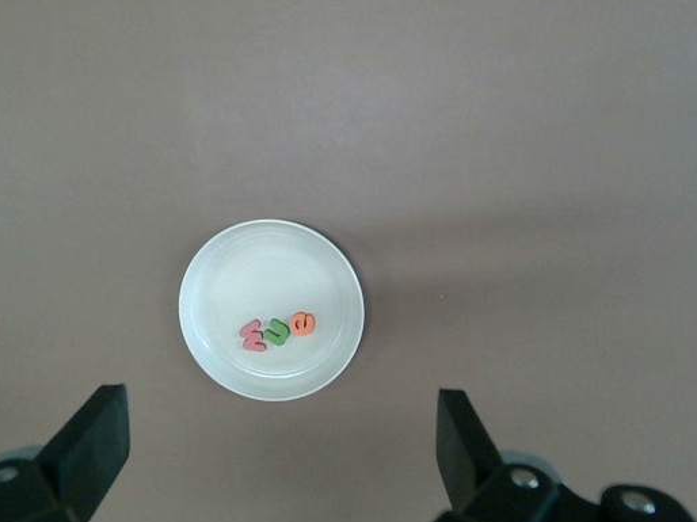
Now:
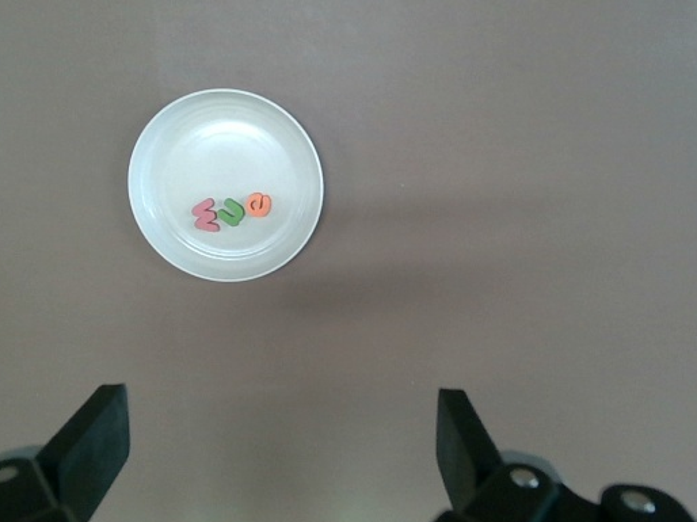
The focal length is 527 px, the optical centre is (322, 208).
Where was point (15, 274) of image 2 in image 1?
[78, 398]
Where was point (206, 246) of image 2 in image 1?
[255, 365]
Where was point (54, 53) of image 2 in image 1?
[109, 194]
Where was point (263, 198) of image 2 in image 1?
[307, 317]
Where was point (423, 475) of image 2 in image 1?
out of view
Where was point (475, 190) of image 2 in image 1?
[515, 296]
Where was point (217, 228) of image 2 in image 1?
[264, 347]
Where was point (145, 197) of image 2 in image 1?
[196, 322]
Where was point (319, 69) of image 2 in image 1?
[352, 192]
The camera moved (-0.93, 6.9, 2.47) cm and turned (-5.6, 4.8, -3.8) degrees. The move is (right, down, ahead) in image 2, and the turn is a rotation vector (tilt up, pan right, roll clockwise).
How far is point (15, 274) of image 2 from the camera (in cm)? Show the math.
Match in image 1: (78, 398)
Lens distortion: small
Without the rotation = (78, 398) rotated by (5.6, -4.8, 3.8) degrees = (19, 331)
Parallax in y = 331 - 274 = 57 px
Pixels from centre = 331 - 208 = 123 px
Depth = (focal length × move down - pixels from centre × move ahead) / parallax = (527 × 6.9 - 123 × 2.47) / 57 = (3636.3 - 303.81) / 57 = 3332.49 / 57 = 58.5 cm
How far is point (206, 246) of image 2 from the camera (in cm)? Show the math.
Match in image 1: (255, 365)
Lens distortion: small
Without the rotation = (255, 365) rotated by (5.6, -4.8, 3.8) degrees = (203, 306)
Parallax in y = 306 - 246 = 60 px
Pixels from centre = 306 - 208 = 98 px
Depth = (focal length × move down - pixels from centre × move ahead) / parallax = (527 × 6.9 - 98 × 2.47) / 60 = (3636.3 - 242.06) / 60 = 3394.24 / 60 = 56.6 cm
